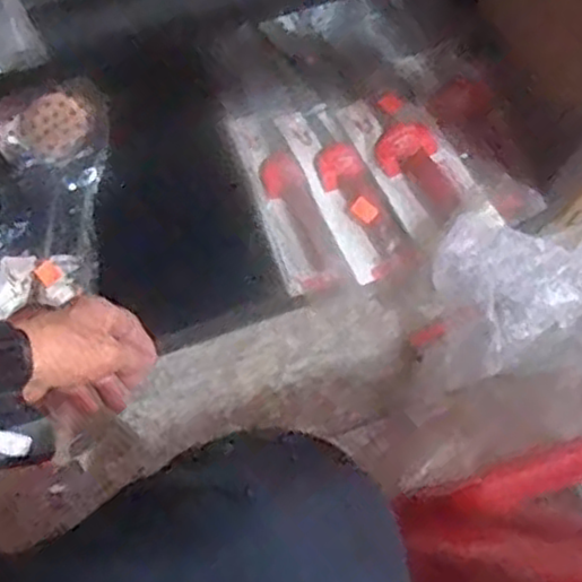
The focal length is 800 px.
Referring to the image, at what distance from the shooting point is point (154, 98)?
2.599ft

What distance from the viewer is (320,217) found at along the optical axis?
772mm

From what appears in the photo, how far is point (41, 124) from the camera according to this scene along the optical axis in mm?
780

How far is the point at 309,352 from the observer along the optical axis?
797mm

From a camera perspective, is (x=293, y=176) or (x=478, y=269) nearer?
(x=478, y=269)

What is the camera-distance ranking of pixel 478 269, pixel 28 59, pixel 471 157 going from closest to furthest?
pixel 28 59
pixel 478 269
pixel 471 157

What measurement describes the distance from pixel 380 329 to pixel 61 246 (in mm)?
323

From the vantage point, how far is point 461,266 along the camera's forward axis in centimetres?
68.3

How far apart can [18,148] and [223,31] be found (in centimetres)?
23.5

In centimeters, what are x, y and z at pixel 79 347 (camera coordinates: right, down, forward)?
(-14.4, 3.8, 55.0)

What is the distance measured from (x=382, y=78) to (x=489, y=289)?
25.0 centimetres

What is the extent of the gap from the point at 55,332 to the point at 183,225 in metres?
0.26

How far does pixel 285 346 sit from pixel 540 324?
0.24 m

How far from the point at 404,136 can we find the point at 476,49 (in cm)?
11.9

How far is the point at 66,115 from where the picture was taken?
786 mm

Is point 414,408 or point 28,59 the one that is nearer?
point 28,59

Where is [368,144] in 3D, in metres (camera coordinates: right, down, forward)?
(0.077, -0.146, 0.779)

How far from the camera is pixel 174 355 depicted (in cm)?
79.6

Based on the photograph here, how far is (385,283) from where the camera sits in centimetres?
75.2

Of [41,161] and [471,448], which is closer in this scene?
[471,448]

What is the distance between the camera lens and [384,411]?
77.8cm

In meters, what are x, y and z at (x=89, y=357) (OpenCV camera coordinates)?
(-0.138, 0.045, 0.554)

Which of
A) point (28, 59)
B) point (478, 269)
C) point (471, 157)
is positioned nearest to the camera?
point (28, 59)
